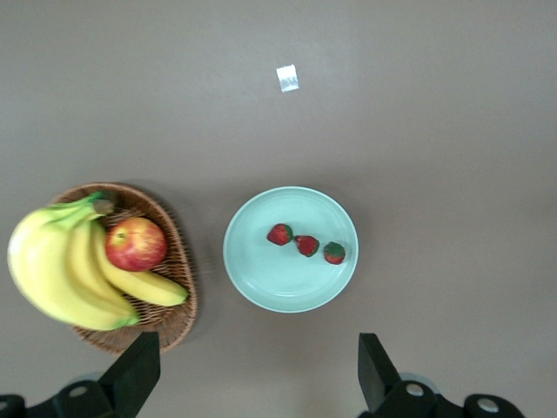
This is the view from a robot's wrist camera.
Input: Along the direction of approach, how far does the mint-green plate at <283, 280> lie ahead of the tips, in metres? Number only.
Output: 0.359
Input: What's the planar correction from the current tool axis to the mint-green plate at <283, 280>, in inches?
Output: right: 0.5, down: 3.0
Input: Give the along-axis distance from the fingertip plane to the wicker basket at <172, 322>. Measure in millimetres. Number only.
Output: 355
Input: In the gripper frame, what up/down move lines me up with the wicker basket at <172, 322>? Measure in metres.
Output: down: 0.143
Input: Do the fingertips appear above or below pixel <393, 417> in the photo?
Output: above
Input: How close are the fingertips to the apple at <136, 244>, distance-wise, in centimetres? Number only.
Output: 32.4
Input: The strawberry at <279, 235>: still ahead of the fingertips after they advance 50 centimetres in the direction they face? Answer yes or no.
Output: no
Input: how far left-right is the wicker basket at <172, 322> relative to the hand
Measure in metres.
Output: left: 0.162
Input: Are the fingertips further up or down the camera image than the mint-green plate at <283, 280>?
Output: down
